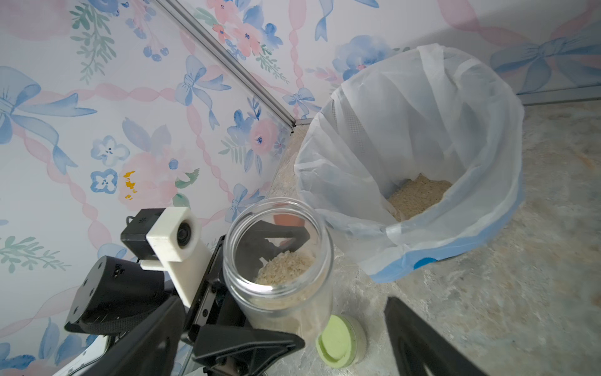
Q: If y grows downward from the top of the photo, does the green-lidded jar have a bigger y than the white liner?
A: yes
Q: If the gripper's lateral error is its position minus the green-lidded jar's, with leftward positive in the camera view, is that error positive or negative?
A: positive
Q: To centre the white liner in the next shot, should the wrist yaw left or right?
A: right
Q: Viewing the camera frame through a mirror by mistake, on which side of the gripper would the white liner seem to be, left or right?
A: left
